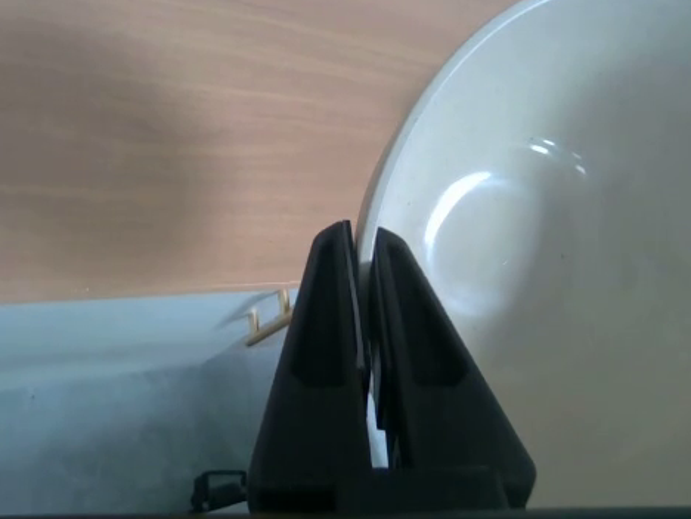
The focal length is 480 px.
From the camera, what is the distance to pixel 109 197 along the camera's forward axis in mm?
257

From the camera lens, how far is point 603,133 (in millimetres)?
158

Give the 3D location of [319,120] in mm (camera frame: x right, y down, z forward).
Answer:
(-20, -103, 357)

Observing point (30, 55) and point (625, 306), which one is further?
point (30, 55)

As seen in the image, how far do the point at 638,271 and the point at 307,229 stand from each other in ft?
0.643

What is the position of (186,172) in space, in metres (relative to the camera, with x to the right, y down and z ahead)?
(-0.096, -0.053, 0.286)

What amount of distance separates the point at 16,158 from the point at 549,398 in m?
0.269

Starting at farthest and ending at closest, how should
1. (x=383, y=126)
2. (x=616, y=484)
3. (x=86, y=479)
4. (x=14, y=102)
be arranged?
(x=86, y=479)
(x=383, y=126)
(x=14, y=102)
(x=616, y=484)

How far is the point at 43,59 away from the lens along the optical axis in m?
0.266

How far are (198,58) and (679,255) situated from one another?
0.975ft

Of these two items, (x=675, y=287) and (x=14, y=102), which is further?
(x=14, y=102)

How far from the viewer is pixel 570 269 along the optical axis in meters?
0.170

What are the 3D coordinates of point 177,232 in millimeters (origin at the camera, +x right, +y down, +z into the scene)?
(-96, -15, 270)

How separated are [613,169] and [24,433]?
1.009 metres

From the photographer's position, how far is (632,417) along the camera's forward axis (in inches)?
6.17

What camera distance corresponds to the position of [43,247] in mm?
231

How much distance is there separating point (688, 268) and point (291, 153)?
0.790ft

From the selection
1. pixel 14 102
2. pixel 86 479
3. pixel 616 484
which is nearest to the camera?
pixel 616 484

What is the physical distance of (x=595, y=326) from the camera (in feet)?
0.550

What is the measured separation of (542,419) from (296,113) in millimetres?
266

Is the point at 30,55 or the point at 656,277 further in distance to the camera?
the point at 30,55

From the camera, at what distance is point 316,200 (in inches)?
12.92

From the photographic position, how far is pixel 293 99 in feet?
1.153
